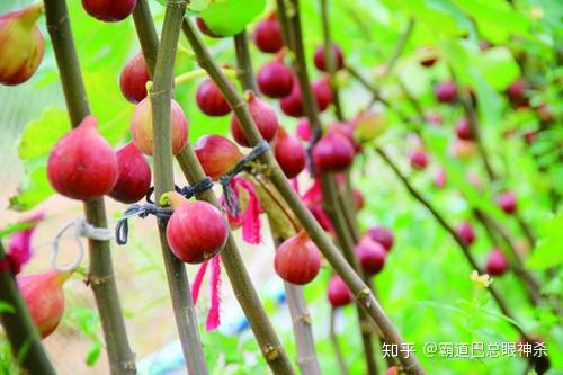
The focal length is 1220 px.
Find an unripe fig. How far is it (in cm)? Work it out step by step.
Position in the image: (82, 163)
Edge pixels: (79, 198), (88, 116)
Size in the image = √((88 − 79)² + (198 − 116)²) = 82 px
Real size ≈ 5.4 cm
Distance from the camera = focal length × real size ÷ size in the image = 1220 × 5.4 ÷ 82 = 80.3 cm
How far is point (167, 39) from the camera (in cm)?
82.8
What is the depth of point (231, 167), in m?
0.985
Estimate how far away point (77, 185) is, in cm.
79.3
